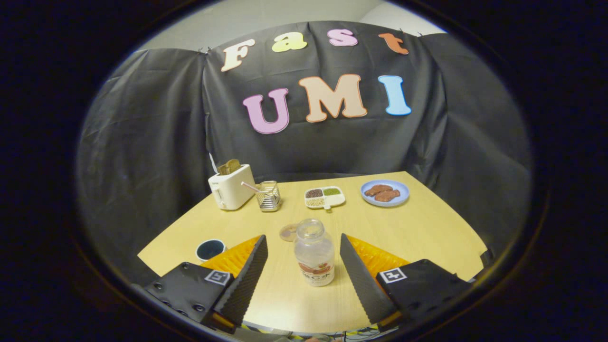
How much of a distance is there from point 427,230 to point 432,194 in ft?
0.80

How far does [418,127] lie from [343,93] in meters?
0.48

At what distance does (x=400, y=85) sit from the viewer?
62.6 centimetres

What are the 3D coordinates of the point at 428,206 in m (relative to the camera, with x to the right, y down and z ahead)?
(0.408, 0.115, 0.402)

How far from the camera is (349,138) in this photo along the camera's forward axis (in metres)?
0.82

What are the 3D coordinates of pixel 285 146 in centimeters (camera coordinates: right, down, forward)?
(-13.7, -21.2, 91.6)

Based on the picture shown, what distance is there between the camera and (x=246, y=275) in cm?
7.6

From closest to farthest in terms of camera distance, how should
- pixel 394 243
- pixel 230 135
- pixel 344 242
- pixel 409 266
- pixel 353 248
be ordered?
pixel 409 266, pixel 353 248, pixel 344 242, pixel 394 243, pixel 230 135

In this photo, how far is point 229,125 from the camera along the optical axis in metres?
0.93

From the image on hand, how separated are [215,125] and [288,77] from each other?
625 millimetres

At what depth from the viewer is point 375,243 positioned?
1.059 ft

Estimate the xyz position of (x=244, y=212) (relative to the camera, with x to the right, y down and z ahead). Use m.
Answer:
(-0.250, 0.158, 0.564)

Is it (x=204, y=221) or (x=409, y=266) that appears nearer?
(x=409, y=266)

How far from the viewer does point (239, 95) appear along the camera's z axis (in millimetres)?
833

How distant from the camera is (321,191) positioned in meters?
0.62

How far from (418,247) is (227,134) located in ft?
3.98

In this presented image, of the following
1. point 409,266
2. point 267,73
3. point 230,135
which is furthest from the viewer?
point 230,135

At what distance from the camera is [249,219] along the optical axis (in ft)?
1.66

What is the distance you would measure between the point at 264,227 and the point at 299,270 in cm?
21.8

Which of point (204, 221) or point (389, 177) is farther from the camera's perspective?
point (389, 177)

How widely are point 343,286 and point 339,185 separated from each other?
20.03 inches

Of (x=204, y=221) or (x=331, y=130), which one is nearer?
(x=204, y=221)

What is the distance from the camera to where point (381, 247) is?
305mm
